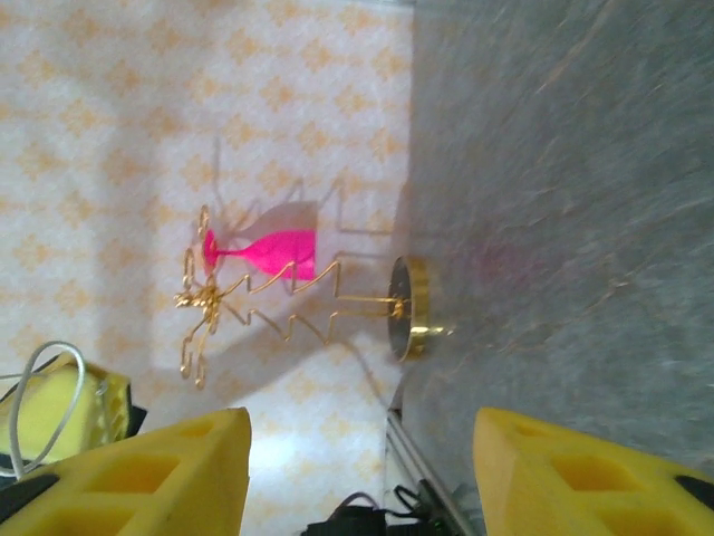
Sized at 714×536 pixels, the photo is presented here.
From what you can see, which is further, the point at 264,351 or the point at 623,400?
the point at 264,351

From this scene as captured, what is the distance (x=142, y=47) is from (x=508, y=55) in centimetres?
59.7

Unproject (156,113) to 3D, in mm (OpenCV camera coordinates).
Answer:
(-332, -244, 701)

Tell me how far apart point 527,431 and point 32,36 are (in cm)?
88.5

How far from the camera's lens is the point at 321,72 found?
0.74 m

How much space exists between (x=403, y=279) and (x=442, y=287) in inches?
4.45

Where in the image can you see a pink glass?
(269,252)

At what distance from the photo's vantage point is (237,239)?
727 millimetres

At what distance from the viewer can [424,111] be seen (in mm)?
627

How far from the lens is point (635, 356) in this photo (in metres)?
0.23

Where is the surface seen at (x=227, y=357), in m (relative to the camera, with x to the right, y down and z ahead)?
(-0.226, 0.157, 0.730)

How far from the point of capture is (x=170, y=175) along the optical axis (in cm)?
70.7

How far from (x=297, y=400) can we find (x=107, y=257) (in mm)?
389

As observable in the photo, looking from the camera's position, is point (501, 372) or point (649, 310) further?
point (501, 372)

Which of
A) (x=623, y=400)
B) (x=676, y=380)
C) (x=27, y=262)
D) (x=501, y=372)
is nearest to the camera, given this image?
(x=676, y=380)

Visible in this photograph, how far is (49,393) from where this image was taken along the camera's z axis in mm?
171

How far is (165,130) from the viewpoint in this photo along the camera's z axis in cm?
70.4

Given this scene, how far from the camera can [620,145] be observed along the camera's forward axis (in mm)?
247
